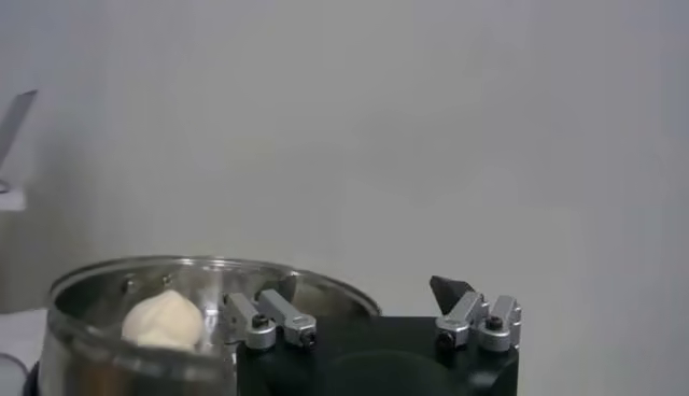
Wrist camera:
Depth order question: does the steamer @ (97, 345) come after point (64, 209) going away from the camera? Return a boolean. false
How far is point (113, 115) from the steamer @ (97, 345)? 84.9 cm
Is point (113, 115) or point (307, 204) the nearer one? point (307, 204)
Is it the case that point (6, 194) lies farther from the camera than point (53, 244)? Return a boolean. false
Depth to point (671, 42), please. 50.5 cm
